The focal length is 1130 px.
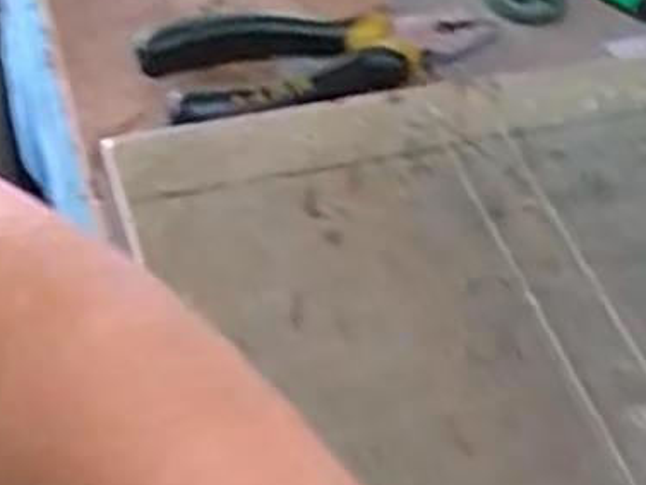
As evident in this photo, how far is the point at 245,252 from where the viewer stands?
0.394 m

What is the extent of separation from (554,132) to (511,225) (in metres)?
0.062

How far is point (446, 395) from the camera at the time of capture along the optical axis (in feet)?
1.164

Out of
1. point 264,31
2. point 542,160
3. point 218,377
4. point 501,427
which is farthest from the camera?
point 264,31

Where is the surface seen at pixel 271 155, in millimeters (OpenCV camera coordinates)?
(-19, -33, 423)

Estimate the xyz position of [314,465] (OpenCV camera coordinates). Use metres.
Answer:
(-0.002, 0.050, 0.256)

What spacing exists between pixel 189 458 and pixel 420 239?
167mm

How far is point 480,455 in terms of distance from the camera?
34.0cm

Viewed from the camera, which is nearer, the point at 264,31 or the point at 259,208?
the point at 259,208

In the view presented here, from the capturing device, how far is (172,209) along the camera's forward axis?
407mm

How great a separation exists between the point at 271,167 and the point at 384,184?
42mm

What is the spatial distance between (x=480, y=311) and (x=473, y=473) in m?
0.062

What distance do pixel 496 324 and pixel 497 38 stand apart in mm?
185

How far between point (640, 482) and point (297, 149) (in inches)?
6.74

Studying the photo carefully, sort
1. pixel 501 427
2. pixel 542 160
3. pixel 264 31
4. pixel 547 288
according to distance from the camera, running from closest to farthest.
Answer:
pixel 501 427
pixel 547 288
pixel 542 160
pixel 264 31

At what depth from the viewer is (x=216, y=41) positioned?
48.2 centimetres

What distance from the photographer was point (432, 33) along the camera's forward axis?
1.639ft

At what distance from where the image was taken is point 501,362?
36.2cm

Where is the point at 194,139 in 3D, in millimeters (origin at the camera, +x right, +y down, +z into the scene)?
(-48, -39, 426)

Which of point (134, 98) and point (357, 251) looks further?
point (134, 98)

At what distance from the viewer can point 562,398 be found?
1.164 feet

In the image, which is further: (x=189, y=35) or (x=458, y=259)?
(x=189, y=35)

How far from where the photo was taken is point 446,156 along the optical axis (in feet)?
1.415
